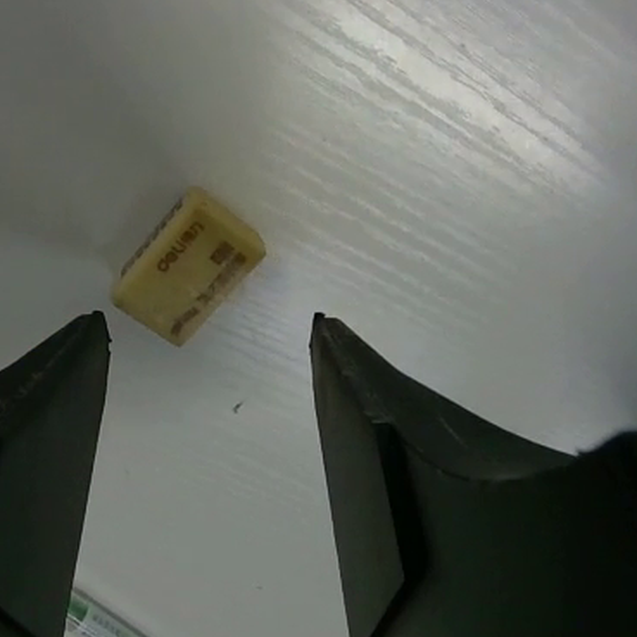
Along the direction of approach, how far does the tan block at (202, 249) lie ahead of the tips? 1.7 cm.
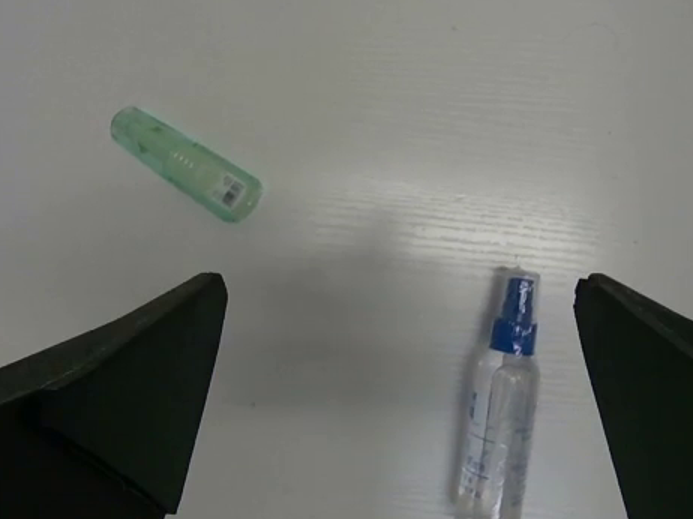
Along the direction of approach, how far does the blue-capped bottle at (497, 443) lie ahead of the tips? 1.6 cm.
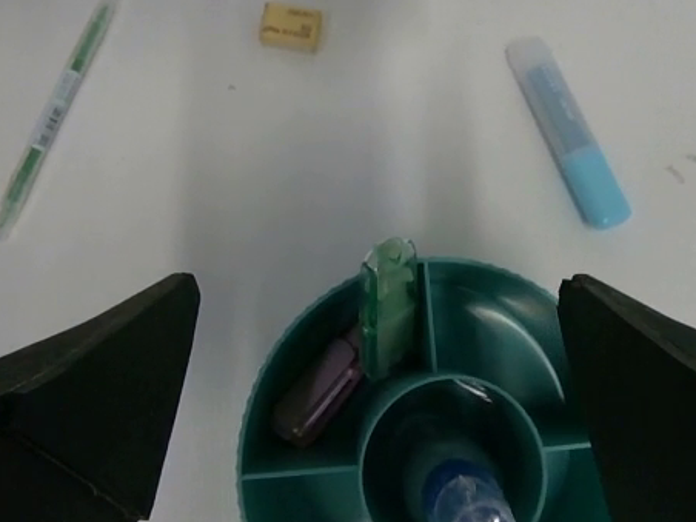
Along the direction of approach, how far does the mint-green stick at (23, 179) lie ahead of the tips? 14.3 cm.
